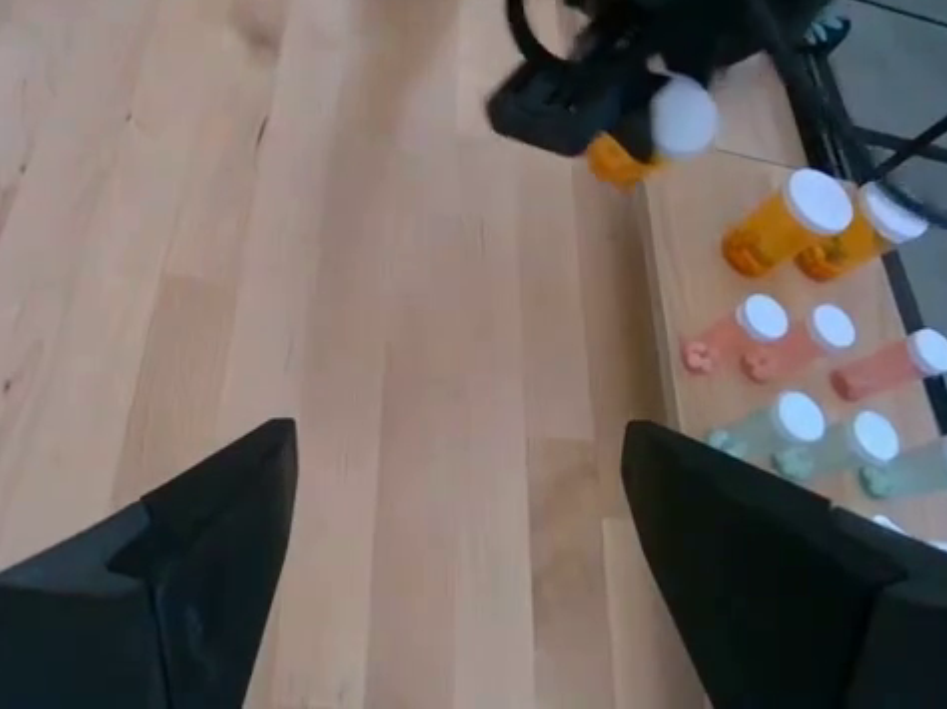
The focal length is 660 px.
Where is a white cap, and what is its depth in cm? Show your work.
Location: (820, 202)
Edge pixels: (791, 175), (845, 228)
Span in pixels = √((845 - 791)² + (228 - 175)²) = 76 px
Real span ≈ 4.5 cm
Distance = focal length · real span / span in pixels = 660 · 4.5 / 76 = 39.1 cm
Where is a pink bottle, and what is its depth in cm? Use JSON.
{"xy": [918, 358], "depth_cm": 37.6}
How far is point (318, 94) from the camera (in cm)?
48.7
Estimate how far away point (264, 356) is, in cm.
39.3
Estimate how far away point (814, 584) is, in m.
0.07
